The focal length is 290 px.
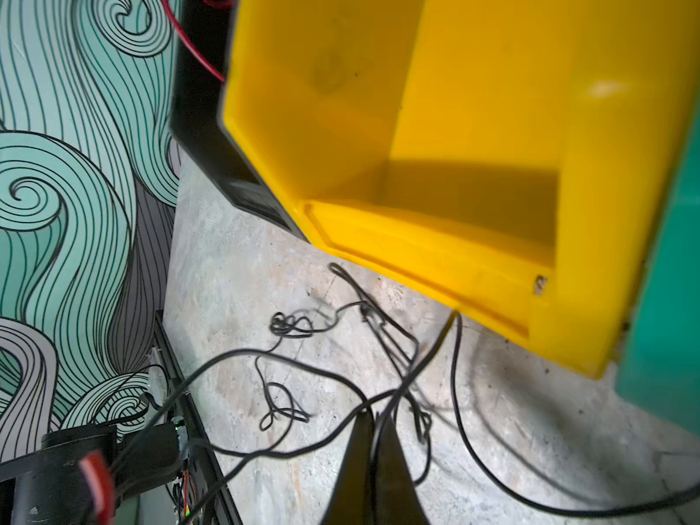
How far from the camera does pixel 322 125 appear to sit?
12.3 centimetres

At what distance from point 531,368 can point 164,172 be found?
651 millimetres

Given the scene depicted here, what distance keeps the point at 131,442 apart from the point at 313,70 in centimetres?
41.4

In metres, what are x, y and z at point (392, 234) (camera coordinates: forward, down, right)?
(0.092, -0.008, 0.014)

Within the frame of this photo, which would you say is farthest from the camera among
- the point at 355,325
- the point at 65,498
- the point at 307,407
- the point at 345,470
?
the point at 65,498

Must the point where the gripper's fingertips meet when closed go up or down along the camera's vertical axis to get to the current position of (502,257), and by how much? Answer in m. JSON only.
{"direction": "up", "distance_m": 0.050}

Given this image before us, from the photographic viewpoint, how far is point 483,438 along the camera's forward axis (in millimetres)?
111

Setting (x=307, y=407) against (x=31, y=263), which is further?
(x=31, y=263)

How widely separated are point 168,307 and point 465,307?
58.3 cm

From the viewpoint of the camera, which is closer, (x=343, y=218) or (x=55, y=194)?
(x=343, y=218)

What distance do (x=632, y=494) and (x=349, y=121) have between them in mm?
153

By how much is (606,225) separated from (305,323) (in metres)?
0.190

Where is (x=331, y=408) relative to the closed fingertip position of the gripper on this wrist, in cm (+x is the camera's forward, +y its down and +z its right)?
(8.9, 3.5, -1.7)

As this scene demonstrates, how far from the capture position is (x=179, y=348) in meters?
0.478

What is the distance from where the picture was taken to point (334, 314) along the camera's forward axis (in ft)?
0.607

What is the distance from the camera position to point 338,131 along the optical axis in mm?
128

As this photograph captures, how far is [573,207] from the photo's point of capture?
38 millimetres

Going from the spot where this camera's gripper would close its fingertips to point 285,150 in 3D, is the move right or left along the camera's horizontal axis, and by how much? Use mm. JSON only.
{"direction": "left", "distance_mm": 31}

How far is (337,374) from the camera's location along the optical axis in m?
0.180

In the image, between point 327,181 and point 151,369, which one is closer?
point 327,181

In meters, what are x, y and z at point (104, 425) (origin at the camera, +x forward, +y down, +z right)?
(0.348, 0.167, -0.268)

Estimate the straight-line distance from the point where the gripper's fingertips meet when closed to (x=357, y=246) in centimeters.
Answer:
5.9

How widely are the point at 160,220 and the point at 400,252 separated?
0.623m

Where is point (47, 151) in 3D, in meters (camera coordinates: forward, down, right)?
(0.482, -0.158, -0.455)

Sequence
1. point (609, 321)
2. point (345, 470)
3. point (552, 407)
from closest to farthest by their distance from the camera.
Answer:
point (609, 321)
point (345, 470)
point (552, 407)

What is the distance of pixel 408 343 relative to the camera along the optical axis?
141 millimetres

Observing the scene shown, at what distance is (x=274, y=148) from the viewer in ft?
0.373
